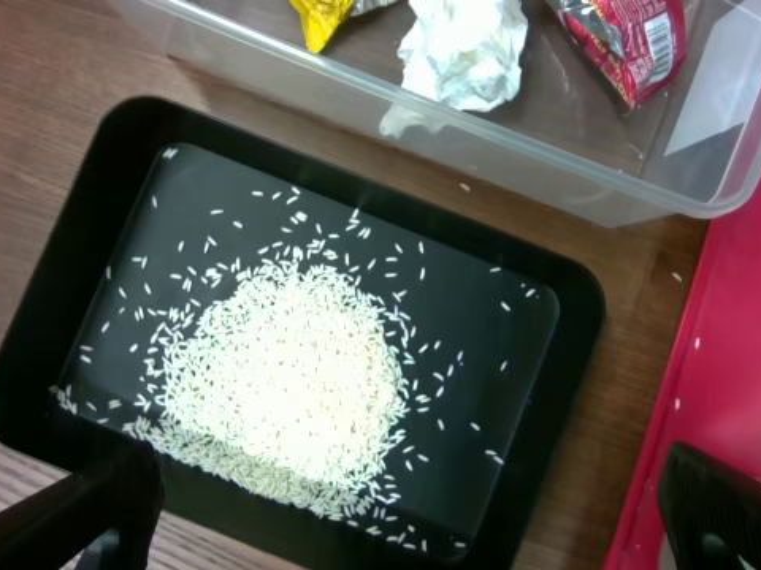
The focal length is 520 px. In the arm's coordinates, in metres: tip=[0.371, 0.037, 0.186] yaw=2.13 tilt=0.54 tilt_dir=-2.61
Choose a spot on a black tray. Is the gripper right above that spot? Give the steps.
Black tray: pixel (468, 504)
Where the gripper would land: (406, 376)
Offset right in the picture ≈ 0.035 m
Offset up in the picture ≈ -0.070 m
Picture right, in the arm's axes = (cos(yaw), sin(yaw)) = (cos(2.13), sin(2.13)) = (-0.531, 0.848)
Picture up, in the arm's axes = (-sin(yaw), cos(yaw)) = (-0.848, -0.531)
Move = offset right × picture right + offset up × picture up = 0.035 × (-0.531, 0.848) + (-0.070) × (-0.848, -0.531) = (0.041, 0.067) m
Goal = tip + move = (0.371, 0.037) + (0.041, 0.067) = (0.412, 0.104) m
Distance to move = √(0.041² + 0.067²) = 0.079 m
Lined up (within 0.02 m)? 0.079 ≥ 0.02, so no
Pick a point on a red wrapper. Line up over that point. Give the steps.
Red wrapper: pixel (627, 32)
Where the gripper would land: (406, 376)
Offset right in the picture ≈ 0.107 m
Offset up in the picture ≈ 0.173 m
Picture right, in the arm's axes = (cos(yaw), sin(yaw)) = (cos(2.13), sin(2.13)) = (-0.531, 0.848)
Picture up, in the arm's axes = (-sin(yaw), cos(yaw)) = (-0.848, -0.531)
Move = offset right × picture right + offset up × picture up = 0.107 × (-0.531, 0.848) + 0.173 × (-0.848, -0.531) = (-0.204, -0.001) m
Goal = tip + move = (0.371, 0.037) + (-0.204, -0.001) = (0.167, 0.036) m
Distance to move = √((-0.204)² + (-0.001)²) = 0.204 m
Lined up before the move (within 0.02 m)? 0.204 ≥ 0.02, so no
